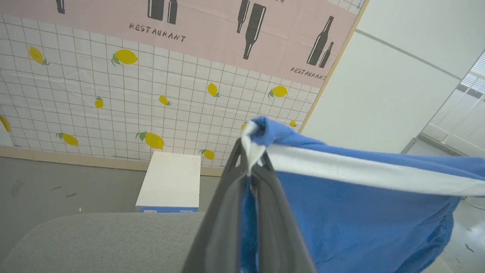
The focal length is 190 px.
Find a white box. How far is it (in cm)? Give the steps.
Position in the image: (171, 182)
Edges: (143, 181), (200, 184)
Size in the image = sqrt((200 - 143)**2 + (184 - 181)**2) = 57 px
Physical size ~ 22.3 cm
Depth = focal length * physical size / size in the image = 190 * 22.3 / 57 = 74.3 cm
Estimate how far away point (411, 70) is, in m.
1.092
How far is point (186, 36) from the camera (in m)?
0.632
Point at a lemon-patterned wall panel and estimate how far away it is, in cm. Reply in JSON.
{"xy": [113, 106], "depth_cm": 72.4}
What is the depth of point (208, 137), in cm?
88.4
